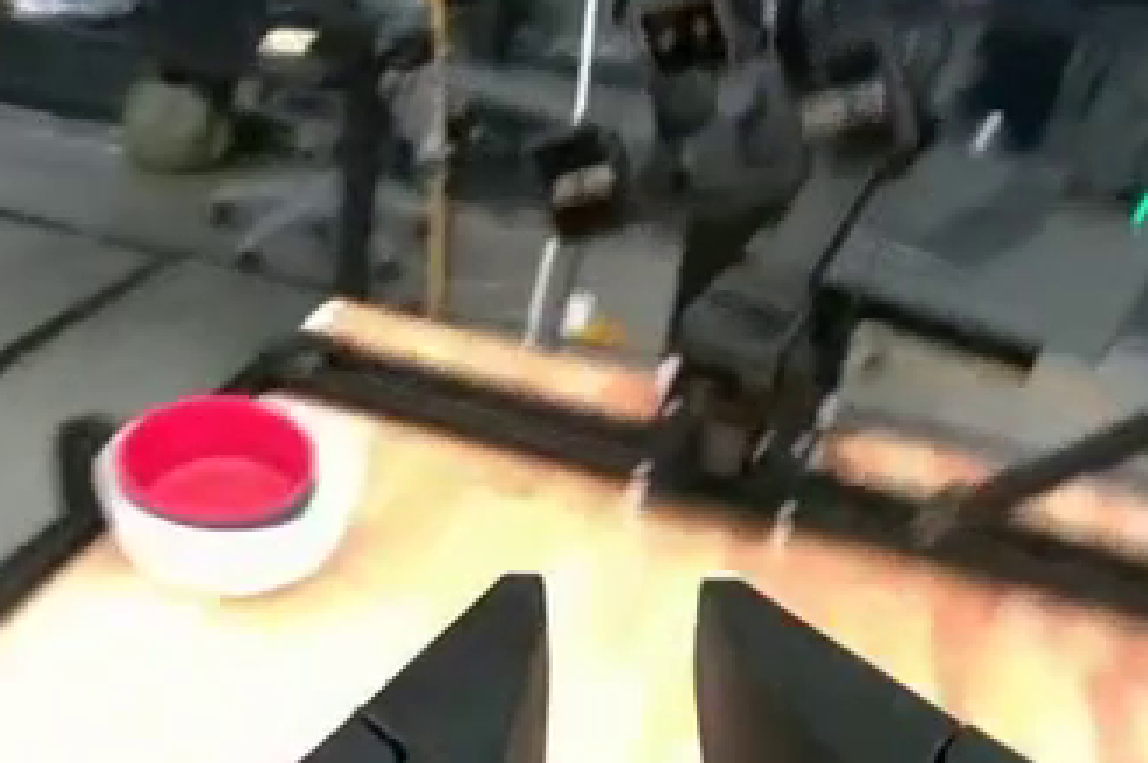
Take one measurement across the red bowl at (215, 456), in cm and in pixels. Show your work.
True size: about 12.0 cm
Edge pixels: (117, 462), (313, 462)
Size in pixels = 313 - 117 = 196 px
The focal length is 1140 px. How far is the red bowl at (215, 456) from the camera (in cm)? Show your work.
Distance from the camera = focal length * true size / size in pixels = 1140 * 12.0 / 196 = 69.8 cm
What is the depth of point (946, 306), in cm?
106.3
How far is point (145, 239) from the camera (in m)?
3.197
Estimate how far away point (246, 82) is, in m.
2.104
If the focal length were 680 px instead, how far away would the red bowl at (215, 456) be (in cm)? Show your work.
Distance from the camera = focal length * true size / size in pixels = 680 * 12.0 / 196 = 41.6 cm
